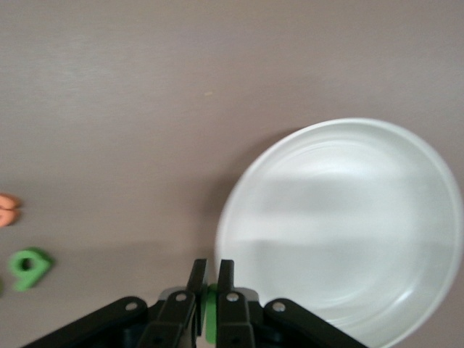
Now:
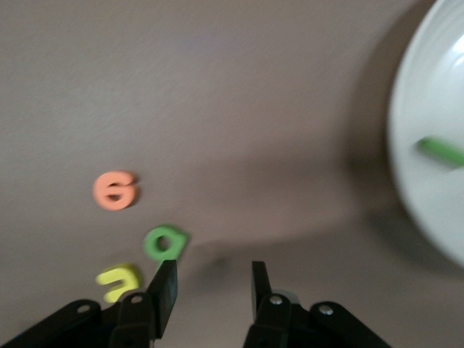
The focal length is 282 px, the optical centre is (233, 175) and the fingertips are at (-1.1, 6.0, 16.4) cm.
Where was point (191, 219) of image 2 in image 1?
[60, 249]
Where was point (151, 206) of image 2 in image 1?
[27, 230]
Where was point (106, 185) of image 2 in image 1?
out of view
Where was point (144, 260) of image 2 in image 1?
[7, 274]
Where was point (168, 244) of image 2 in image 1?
[32, 266]
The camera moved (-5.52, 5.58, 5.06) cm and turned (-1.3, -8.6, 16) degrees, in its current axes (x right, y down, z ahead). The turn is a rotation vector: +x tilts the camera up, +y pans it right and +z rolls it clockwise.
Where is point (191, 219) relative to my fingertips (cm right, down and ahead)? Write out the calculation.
Match in image 1: (60, 249)
Lens distortion: small
With the camera's turn undone = (60, 249) rotated by (1.3, 8.6, -16) degrees = (138, 273)
Disparity in y = 273 - 219 = 54 px
Pixels from centre = 273 - 175 = 98 px
Depth = (focal length * move down - pixels from centre * move ahead) / disparity = (282 * 5.58 - 98 * 5.06) / 54 = (1573.56 - 495.88) / 54 = 1077.68 / 54 = 20.0 cm
Right of the camera = (x - centre x) * depth / focal length = (191 - 233) * 20.0 / 282 = -3.0 cm
Down from the camera = (y - centre y) * depth / focal length = (219 - 175) * 20.0 / 282 = 3.1 cm
Offset = (right, down, depth) - fingertips = (-3.0, 3.1, 20.0) - (-1.1, 6.0, 16.4) = (-1.9, -2.9, 3.6) cm
Between the fingers? no
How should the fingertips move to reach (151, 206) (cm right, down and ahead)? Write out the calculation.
Match in image 1: (27, 230)
Lens distortion: small
With the camera's turn undone = (27, 230) rotated by (1.3, 8.6, -16) degrees = (106, 263)
Disparity in y = 263 - 206 = 57 px
Pixels from centre = 263 - 175 = 88 px
Depth = (focal length * move down - pixels from centre * move ahead) / disparity = (282 * 5.58 - 88 * 5.06) / 57 = (1573.56 - 445.28) / 57 = 1128.28 / 57 = 19.8 cm
Right of the camera = (x - centre x) * depth / focal length = (151 - 233) * 19.8 / 282 = -5.8 cm
Down from the camera = (y - centre y) * depth / focal length = (206 - 175) * 19.8 / 282 = 2.2 cm
Offset = (right, down, depth) - fingertips = (-5.8, 2.2, 19.8) - (-1.1, 6.0, 16.4) = (-4.7, -3.8, 3.4) cm
Between the fingers? no
